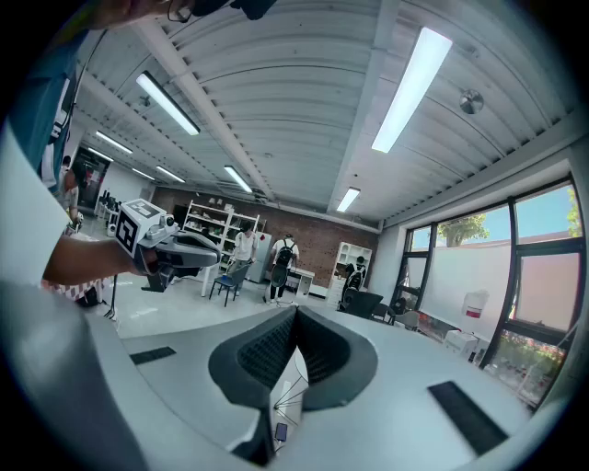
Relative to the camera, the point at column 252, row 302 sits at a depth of 3.16 m.
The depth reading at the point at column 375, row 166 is 2.22 m.
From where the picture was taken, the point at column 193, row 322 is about 1.70 m away.
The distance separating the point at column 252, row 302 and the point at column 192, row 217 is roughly 4.97 m.
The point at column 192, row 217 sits 5.46 m from the camera.
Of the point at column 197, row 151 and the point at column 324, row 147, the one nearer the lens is the point at column 324, row 147.
